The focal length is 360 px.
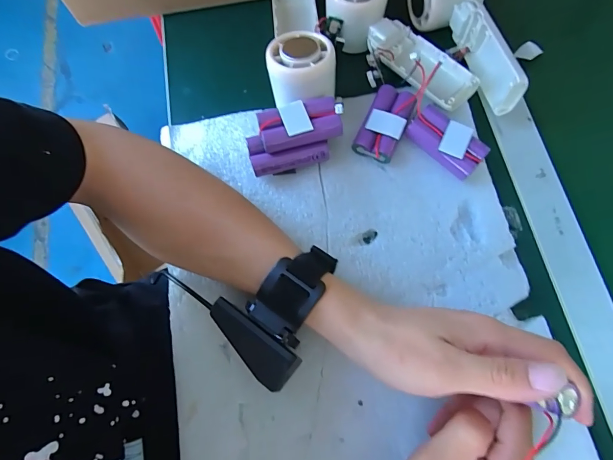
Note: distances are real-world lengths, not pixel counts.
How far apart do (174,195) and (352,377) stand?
18.1 cm

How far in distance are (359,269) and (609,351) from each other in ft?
0.666

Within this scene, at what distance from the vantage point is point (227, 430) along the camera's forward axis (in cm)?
25.1

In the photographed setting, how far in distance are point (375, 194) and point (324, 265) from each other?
0.099 m

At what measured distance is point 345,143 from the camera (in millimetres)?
319

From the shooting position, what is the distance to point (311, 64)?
0.285 m

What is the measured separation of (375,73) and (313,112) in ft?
0.268

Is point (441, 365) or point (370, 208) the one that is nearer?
point (441, 365)

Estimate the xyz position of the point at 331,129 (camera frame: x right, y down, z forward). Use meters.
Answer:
(0.021, -0.082, 0.293)

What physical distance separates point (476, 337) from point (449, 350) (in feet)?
0.064

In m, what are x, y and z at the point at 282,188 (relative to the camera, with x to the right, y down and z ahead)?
(-0.020, -0.035, 0.311)

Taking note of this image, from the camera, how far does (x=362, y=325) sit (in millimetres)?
209

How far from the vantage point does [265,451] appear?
0.799ft

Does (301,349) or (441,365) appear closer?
(441,365)

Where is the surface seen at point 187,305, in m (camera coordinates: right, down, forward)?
(-0.093, 0.060, 0.285)

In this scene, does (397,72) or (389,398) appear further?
(397,72)

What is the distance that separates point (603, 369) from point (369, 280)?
188 mm

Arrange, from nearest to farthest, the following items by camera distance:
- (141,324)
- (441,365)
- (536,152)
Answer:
(441,365) → (536,152) → (141,324)

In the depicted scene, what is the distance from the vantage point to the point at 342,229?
0.972 feet

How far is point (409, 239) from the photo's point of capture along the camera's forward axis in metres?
0.290

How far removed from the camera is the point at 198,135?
33.6 centimetres

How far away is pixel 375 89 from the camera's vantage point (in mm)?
333

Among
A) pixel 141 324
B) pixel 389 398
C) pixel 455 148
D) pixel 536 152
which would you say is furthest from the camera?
pixel 141 324
